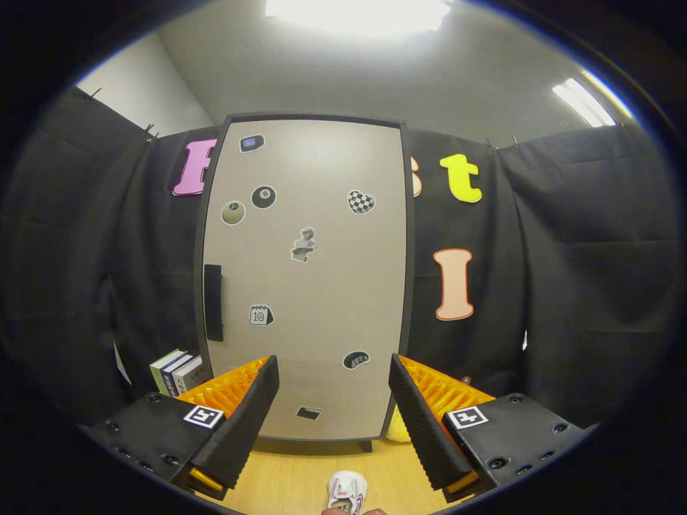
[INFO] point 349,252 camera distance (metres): 0.379
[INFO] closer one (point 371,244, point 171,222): point 371,244
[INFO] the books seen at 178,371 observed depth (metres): 0.419
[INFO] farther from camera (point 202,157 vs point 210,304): point 202,157
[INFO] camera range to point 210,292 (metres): 0.336
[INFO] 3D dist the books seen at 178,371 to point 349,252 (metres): 0.551
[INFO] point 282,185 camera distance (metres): 0.369
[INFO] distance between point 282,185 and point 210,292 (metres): 0.236
